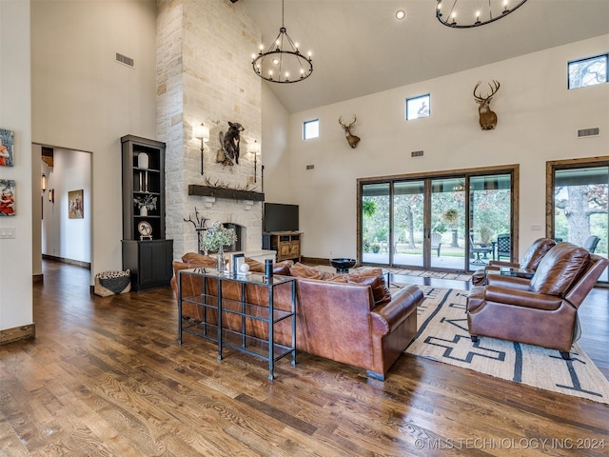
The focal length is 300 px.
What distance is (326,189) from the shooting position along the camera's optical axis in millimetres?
8930

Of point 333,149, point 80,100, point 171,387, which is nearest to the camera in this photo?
point 171,387

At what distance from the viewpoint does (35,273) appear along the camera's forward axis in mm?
6379

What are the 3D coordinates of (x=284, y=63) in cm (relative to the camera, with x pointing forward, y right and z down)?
(774, -53, -425)

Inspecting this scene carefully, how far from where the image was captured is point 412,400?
2166mm

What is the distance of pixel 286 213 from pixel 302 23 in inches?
188

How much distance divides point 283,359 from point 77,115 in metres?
5.39

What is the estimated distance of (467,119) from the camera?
22.7ft

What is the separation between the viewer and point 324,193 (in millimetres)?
8984

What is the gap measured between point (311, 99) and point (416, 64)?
2993 mm

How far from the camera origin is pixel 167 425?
6.25 feet

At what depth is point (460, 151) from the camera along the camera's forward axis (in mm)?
7004

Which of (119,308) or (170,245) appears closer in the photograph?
(119,308)

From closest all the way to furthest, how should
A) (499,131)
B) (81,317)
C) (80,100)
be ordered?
(81,317), (80,100), (499,131)

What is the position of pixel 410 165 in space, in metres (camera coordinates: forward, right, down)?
(7.60, 2.68, -1.60)

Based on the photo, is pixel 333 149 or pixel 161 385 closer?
pixel 161 385

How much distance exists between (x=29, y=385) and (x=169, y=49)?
5965mm

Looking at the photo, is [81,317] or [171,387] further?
[81,317]

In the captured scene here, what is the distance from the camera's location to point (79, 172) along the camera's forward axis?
8070mm

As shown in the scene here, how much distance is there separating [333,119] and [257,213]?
372 centimetres

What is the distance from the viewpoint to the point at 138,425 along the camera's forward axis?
1.90m

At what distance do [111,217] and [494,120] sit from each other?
803 cm

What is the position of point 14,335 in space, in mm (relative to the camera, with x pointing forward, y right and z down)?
(3219, -3097, 1144)
